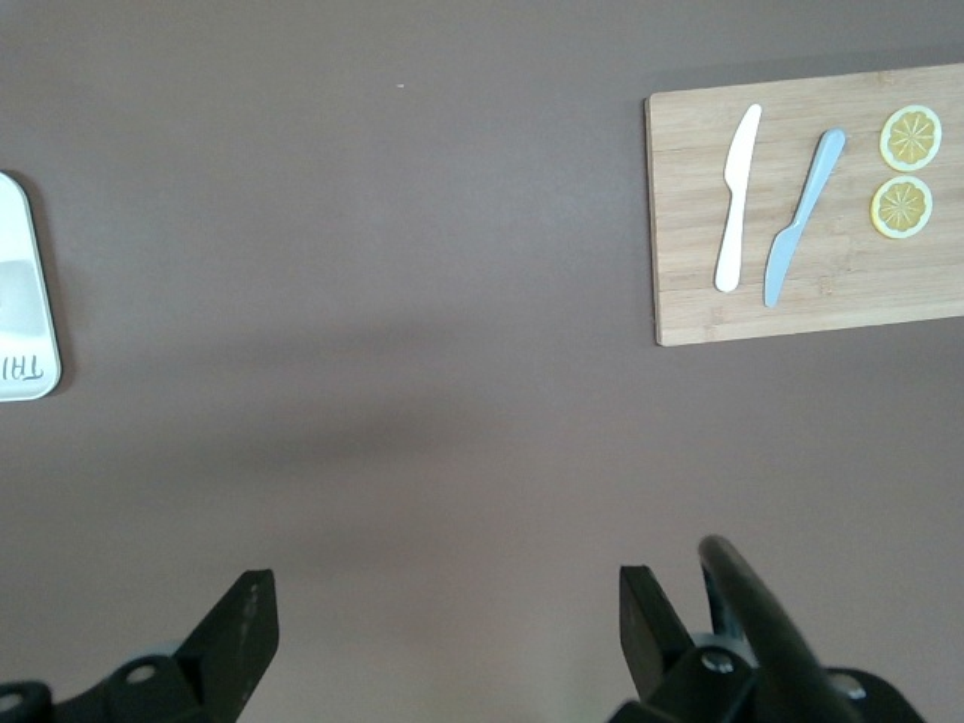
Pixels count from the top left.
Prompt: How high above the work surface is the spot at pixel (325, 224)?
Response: 0.0 cm

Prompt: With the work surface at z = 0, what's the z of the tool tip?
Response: 42.7 cm

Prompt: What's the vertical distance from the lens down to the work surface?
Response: 57.8 cm

